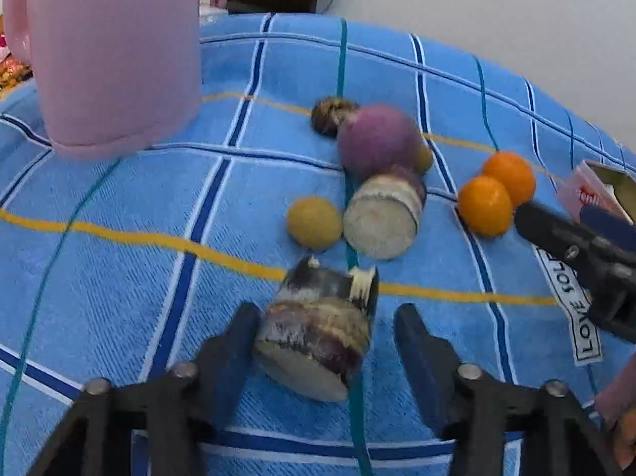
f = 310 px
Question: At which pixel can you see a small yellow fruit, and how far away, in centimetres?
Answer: column 314, row 222, 14.0 cm

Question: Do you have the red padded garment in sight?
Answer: No.

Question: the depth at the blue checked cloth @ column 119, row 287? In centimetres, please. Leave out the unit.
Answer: 11.1

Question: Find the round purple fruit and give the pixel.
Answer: column 378, row 139

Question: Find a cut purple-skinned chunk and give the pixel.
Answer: column 316, row 337

